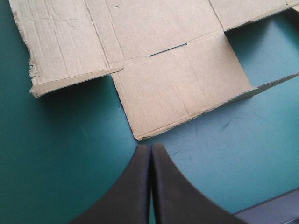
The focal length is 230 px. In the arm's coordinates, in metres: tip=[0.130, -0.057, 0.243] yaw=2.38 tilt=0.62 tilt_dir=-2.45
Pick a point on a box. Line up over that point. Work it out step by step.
Box: pixel (177, 79)
Going straight down, the gripper lands at: (138, 160)
Offset right in the image ≈ 0.055 m
Offset up in the image ≈ 0.105 m
Image right, in the arm's axes = (cos(yaw), sin(yaw)) = (cos(2.38), sin(2.38)) = (-0.724, 0.690)
Image up, in the arm's axes = (-sin(yaw), cos(yaw)) = (-0.690, -0.724)
Move = offset right × image right + offset up × image up = 0.055 × (-0.724, 0.690) + 0.105 × (-0.690, -0.724) = (-0.112, -0.038) m
Target = tip + move = (0.130, -0.057) + (-0.112, -0.038) = (0.018, -0.095) m
Distance to move = √((-0.112)² + (-0.038)²) = 0.118 m
Already lined up (within 0.02 m)? 0.118 ≥ 0.02, so no
